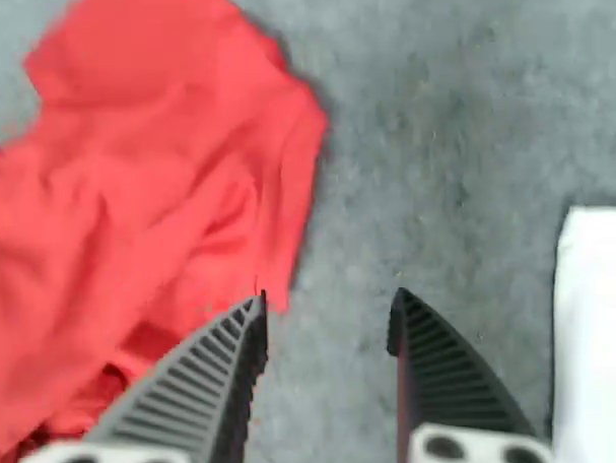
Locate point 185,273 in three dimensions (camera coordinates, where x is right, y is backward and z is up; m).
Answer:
(-0.054, -0.201, -0.018)

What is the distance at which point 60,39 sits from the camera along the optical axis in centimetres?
20.1

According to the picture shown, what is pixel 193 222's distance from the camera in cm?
18.2

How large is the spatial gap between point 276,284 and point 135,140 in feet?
0.281

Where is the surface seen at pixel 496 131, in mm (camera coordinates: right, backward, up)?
(88, -218, 47)

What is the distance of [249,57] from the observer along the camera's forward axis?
205mm

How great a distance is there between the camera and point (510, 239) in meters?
0.232

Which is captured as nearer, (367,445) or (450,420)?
(450,420)

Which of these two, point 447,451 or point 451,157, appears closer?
point 447,451

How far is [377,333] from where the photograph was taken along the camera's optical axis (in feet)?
0.798

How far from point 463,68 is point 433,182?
0.173 ft

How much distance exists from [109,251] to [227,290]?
2.04 inches

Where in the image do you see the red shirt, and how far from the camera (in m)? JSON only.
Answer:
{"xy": [156, 180], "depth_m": 0.192}

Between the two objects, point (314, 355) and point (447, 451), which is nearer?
point (447, 451)

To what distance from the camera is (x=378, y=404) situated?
9.96 inches

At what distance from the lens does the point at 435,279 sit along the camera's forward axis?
23.6 cm

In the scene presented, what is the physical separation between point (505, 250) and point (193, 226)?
0.153m

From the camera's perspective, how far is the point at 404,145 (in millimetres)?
219
